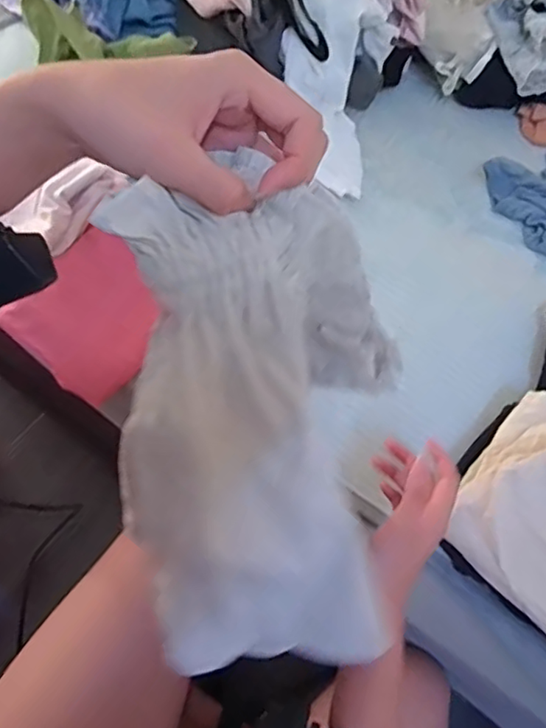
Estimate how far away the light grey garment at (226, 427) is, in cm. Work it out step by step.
Edges: (146, 177), (200, 674)
True size: about 27.5 cm
Size in the image = sqrt((200 - 146)^2 + (674 - 177)^2) = 500 px
Focal length: about 590 px
Distance = focal length * true size / size in the image = 590 * 27.5 / 500 = 32.5 cm
